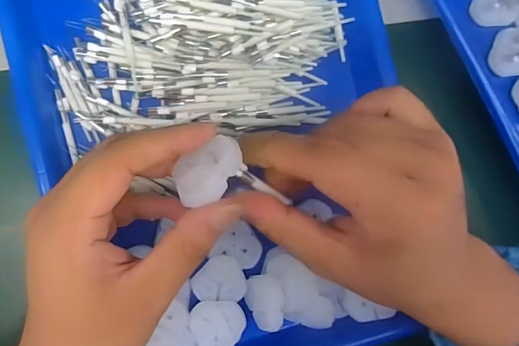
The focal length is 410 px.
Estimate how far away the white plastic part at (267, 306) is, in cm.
27.6
